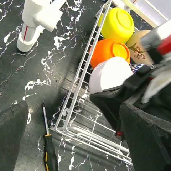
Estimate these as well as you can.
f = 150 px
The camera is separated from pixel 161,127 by 0.087 meters.
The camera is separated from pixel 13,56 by 0.349 meters.
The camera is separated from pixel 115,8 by 0.431 meters.
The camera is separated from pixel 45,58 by 0.388 meters.
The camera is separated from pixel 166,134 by 0.078 meters.
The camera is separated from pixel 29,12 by 0.237 meters.
